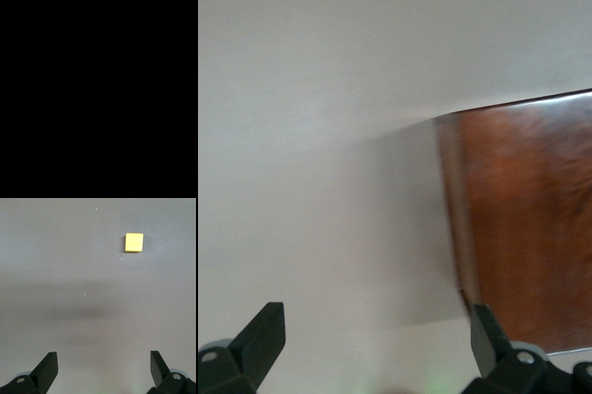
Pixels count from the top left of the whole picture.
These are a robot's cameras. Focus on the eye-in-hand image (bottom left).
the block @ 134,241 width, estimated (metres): 0.053
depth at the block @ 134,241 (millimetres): 463
